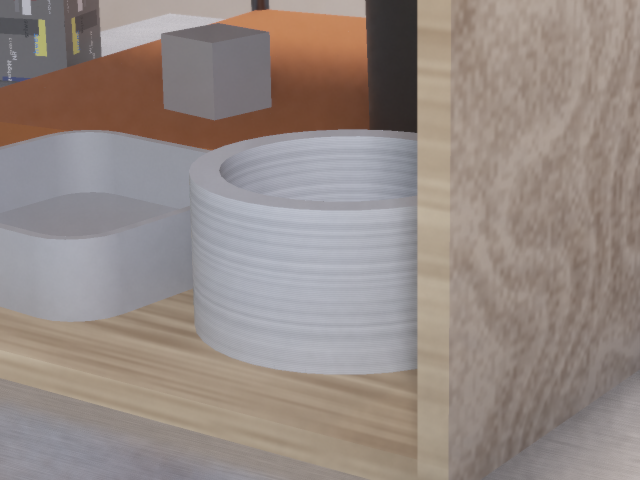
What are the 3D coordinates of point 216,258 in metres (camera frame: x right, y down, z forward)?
(-0.030, 0.005, 0.524)

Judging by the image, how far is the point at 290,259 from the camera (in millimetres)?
507

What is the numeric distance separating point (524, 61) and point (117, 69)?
0.476 metres

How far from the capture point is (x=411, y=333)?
1.685ft

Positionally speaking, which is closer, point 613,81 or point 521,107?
point 521,107

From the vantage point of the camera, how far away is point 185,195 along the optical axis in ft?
2.175

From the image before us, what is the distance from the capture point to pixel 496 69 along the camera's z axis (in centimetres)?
44.0

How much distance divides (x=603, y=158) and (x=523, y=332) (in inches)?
2.24

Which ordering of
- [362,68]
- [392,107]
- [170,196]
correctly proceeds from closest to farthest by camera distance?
[170,196], [392,107], [362,68]

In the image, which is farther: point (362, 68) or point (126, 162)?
point (362, 68)

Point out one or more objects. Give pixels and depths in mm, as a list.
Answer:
- block [216,70]: 788 mm

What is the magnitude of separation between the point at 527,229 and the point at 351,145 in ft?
0.413

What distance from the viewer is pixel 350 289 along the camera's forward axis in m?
0.506

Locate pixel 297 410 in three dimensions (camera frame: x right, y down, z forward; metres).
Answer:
(-0.006, 0.046, 0.489)

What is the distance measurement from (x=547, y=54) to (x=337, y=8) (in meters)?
3.759

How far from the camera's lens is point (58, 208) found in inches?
26.37

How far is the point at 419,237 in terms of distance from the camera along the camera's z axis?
43.9cm

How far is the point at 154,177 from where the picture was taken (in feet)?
2.203
